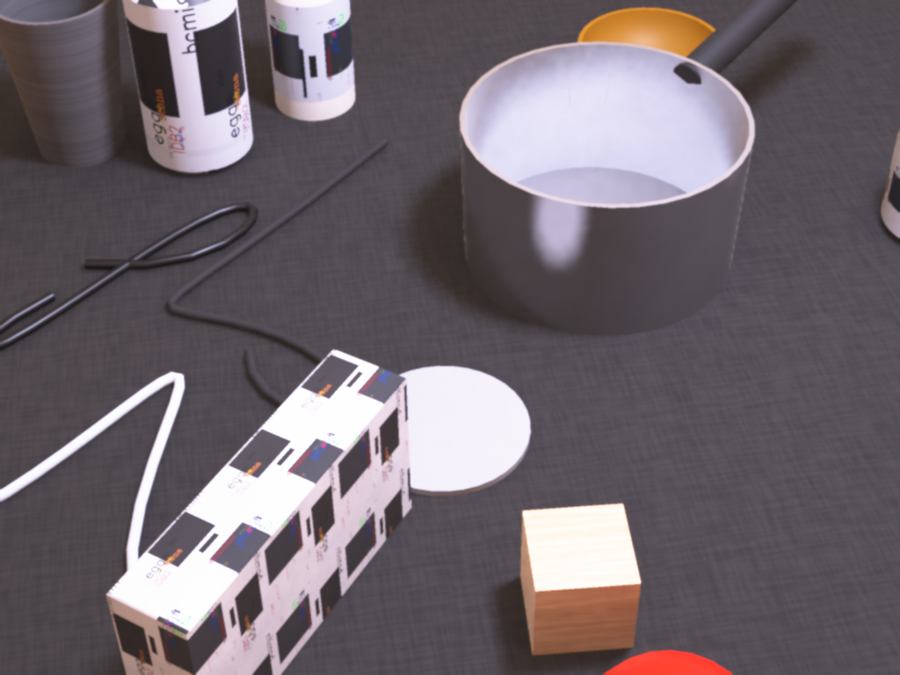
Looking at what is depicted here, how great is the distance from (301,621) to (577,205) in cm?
27.0

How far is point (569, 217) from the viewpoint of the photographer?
0.824 m

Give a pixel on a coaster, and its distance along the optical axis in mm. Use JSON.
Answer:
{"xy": [462, 430], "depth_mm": 819}

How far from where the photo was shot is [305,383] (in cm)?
71.7

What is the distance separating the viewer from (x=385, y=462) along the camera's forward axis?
28.83 inches

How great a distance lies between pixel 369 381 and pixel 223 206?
289mm

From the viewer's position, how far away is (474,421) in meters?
0.824

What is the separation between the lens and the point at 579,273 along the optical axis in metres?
0.849

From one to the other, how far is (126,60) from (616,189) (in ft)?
1.257

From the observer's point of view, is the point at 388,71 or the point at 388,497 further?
the point at 388,71

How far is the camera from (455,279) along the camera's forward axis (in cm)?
92.0

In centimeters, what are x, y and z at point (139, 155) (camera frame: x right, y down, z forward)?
(-20.9, -12.3, 101.9)

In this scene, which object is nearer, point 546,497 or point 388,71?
point 546,497

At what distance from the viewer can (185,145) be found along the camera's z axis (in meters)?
0.980

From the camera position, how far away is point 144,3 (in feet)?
3.005

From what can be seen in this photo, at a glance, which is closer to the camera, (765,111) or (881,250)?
(881,250)

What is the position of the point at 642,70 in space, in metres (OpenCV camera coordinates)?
(0.120, -0.166, 0.944)

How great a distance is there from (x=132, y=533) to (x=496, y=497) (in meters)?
0.186
